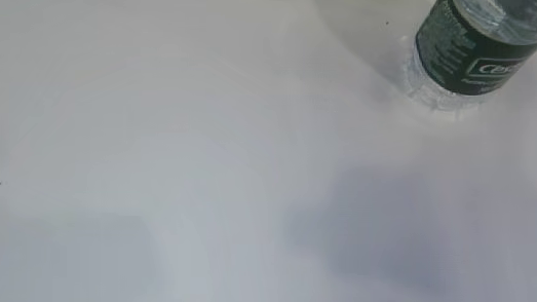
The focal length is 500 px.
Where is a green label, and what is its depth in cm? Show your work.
Position in the image: (469, 63)
Opposite edges: (425, 20), (510, 77)
Apparent size = sqrt((510 - 425)^2 + (77 - 20)^2) = 102 px
Physical size ≈ 5.5 cm
Depth = focal length * physical size / apparent size = 500 * 5.5 / 102 = 27.0 cm
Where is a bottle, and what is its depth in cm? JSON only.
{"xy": [483, 27], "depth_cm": 24.3}
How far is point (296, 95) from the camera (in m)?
0.322
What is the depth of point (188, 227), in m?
0.298
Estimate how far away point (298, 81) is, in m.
0.324
